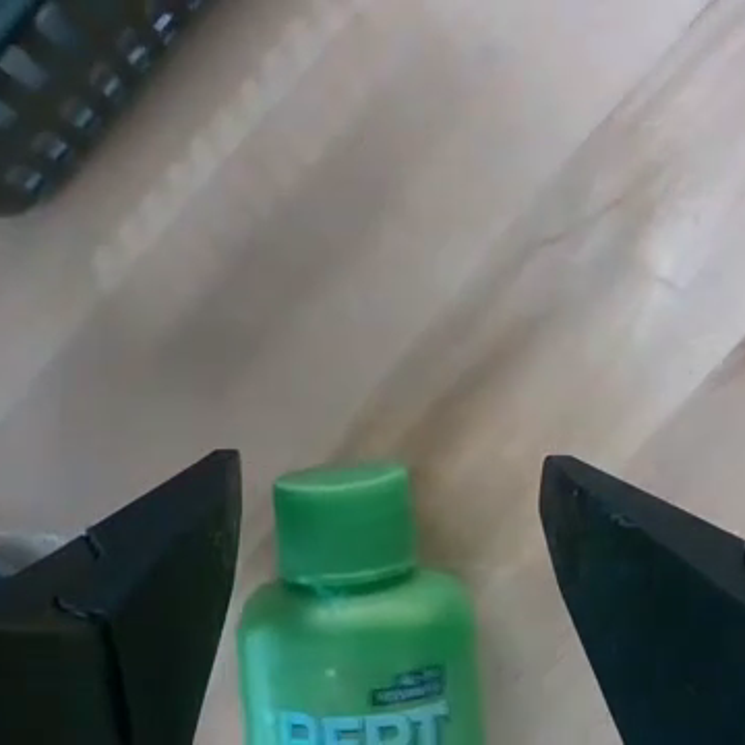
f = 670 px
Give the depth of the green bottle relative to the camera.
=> 0.094m.
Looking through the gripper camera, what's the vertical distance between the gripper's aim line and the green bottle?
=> Down: 0.010m.
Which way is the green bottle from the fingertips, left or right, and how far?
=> Left: 0.006m.
